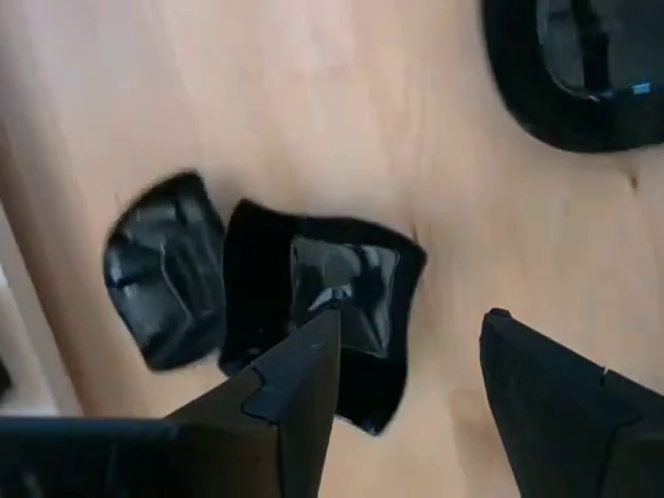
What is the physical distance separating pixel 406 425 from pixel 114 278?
16.0cm

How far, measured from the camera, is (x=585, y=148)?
5.43 inches

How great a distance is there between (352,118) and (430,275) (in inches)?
3.02

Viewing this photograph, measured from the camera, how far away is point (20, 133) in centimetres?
27.6

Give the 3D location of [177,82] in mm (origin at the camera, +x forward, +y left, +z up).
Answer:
(229, 77, 84)

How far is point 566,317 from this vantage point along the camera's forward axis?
170 millimetres

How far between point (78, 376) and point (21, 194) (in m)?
0.116

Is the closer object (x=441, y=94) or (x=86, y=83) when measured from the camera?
(x=441, y=94)

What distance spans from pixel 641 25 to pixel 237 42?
16.5 centimetres

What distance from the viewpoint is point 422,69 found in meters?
0.182

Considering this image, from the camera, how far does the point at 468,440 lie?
19.1 cm

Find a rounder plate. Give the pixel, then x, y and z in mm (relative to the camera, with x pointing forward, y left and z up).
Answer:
[158,282], at (220, 83, -16)

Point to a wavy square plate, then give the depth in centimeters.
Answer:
(317, 277), 20.1 centimeters

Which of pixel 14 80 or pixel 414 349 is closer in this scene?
pixel 414 349

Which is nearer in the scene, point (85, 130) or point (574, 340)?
point (574, 340)

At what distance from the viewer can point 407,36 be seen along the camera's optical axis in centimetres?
18.3

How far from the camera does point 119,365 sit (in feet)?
0.871

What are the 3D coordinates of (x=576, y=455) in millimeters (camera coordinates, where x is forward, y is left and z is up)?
(62, -35, -30)

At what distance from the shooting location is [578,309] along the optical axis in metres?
0.168
